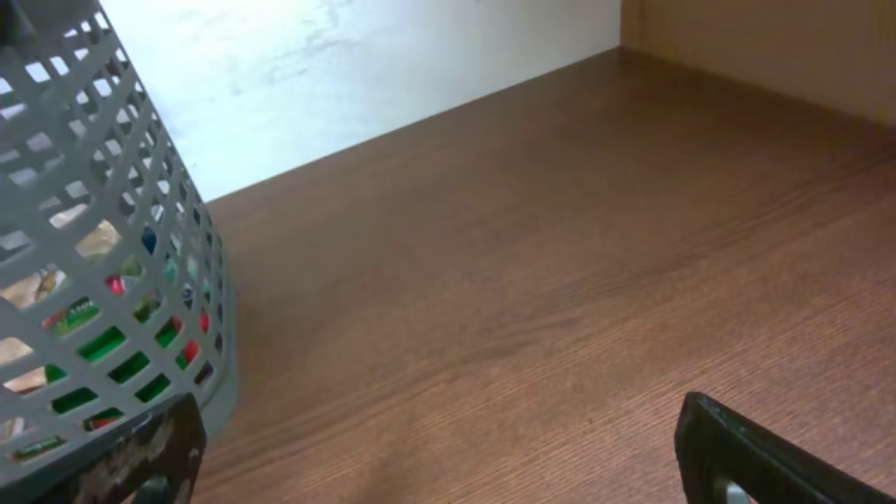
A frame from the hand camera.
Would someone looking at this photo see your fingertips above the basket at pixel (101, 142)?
no
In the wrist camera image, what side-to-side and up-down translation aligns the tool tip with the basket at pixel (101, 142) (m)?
left by 0.183, up by 0.024
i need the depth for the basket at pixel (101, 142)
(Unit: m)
0.239
